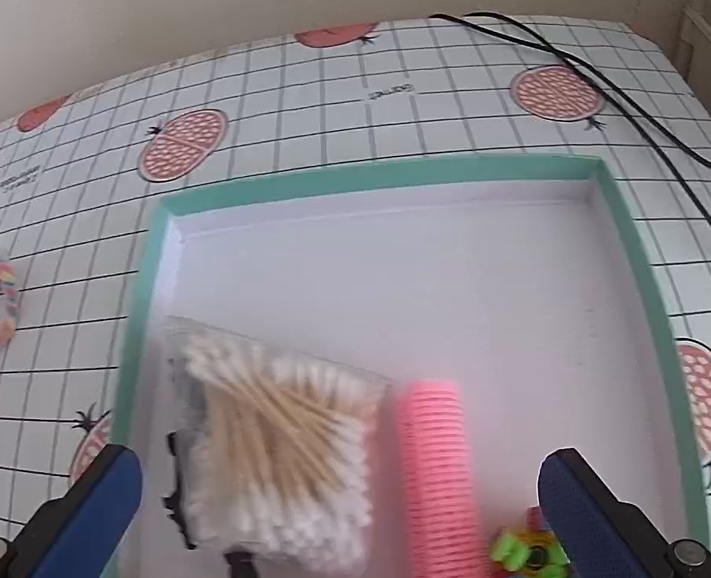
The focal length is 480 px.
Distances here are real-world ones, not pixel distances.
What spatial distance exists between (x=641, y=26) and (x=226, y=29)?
1.382ft

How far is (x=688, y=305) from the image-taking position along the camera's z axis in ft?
0.660

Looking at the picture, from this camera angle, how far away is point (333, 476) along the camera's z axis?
0.140 metres

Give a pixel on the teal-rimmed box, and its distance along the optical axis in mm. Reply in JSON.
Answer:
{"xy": [651, 305], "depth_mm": 179}

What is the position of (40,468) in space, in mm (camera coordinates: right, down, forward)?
(-165, 93, 199)

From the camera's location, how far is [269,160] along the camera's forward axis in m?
0.284

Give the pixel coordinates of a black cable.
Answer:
(698, 203)

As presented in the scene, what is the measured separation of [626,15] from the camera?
1.218ft

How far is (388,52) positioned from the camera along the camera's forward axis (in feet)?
1.082

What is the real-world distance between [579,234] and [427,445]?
0.138m

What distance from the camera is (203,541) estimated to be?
13.6 cm

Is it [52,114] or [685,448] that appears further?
[52,114]

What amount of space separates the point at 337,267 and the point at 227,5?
31.7cm

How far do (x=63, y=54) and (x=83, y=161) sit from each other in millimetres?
195

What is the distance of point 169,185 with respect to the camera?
0.942 ft

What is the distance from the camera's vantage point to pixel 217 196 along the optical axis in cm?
23.7

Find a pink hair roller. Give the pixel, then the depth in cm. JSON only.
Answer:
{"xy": [445, 516], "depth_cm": 14.4}

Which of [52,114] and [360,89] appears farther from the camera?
[52,114]

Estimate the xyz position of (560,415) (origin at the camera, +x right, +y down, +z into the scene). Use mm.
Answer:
(86, 52, 183)

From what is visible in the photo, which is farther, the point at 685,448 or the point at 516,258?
the point at 516,258
